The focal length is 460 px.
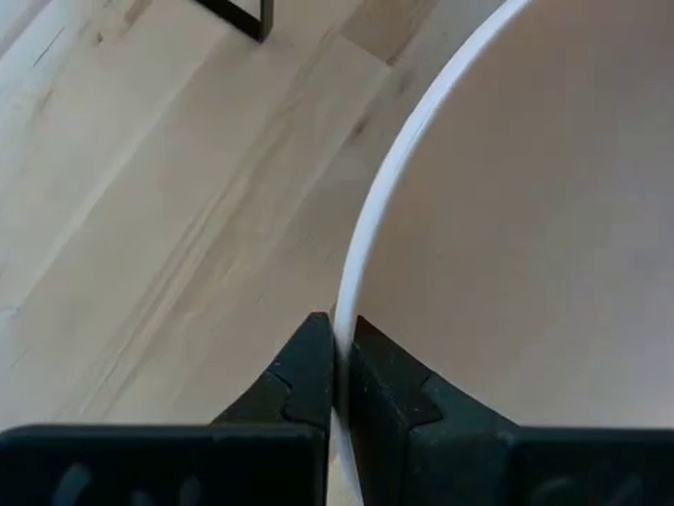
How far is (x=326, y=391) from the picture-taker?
0.068 m

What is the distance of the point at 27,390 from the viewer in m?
0.213

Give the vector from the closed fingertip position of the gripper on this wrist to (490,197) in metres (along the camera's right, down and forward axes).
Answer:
(0.038, -0.034, 0.010)

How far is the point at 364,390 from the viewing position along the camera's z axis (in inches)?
3.14

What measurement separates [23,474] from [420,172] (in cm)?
9.3

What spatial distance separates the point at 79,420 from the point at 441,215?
8.17 inches

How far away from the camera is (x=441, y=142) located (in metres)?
0.107

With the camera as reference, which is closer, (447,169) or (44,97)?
(447,169)

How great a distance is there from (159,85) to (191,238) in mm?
88

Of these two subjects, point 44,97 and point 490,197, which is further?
point 44,97

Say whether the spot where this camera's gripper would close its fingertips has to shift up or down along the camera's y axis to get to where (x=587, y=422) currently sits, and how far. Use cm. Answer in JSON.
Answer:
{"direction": "down", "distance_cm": 3.3}

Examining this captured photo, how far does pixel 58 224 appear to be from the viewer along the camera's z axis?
22.5 cm

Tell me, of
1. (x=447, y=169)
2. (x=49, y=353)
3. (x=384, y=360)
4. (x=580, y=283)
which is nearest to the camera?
(x=384, y=360)

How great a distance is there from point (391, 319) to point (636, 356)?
0.090 metres

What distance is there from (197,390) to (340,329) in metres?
0.163

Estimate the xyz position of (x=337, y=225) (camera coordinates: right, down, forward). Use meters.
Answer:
(0.000, -0.015, 0.254)

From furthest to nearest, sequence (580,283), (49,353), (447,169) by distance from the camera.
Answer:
(49,353) → (580,283) → (447,169)

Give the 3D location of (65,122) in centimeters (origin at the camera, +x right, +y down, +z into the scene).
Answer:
(-14.6, -7.0, 23.2)

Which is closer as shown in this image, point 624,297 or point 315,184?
point 624,297

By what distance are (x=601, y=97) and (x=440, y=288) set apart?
0.214 ft

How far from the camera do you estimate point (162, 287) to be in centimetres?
23.2

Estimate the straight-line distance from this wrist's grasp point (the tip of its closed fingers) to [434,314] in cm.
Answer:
2.7

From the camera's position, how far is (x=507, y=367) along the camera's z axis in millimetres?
135

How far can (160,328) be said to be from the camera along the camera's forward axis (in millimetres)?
229

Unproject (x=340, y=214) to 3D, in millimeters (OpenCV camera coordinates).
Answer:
(1, -22, 256)

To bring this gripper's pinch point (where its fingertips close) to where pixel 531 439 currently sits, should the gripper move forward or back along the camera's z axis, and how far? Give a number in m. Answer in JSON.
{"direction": "back", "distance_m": 0.073}

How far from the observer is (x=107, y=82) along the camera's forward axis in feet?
0.785
